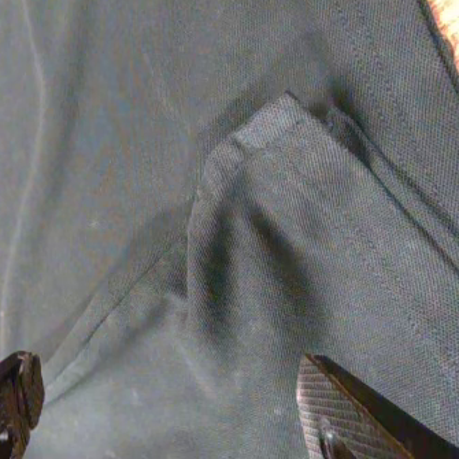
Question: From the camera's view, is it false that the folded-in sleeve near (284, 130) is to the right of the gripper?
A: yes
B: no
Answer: B

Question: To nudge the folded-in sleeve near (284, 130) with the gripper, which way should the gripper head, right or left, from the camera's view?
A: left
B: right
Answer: B

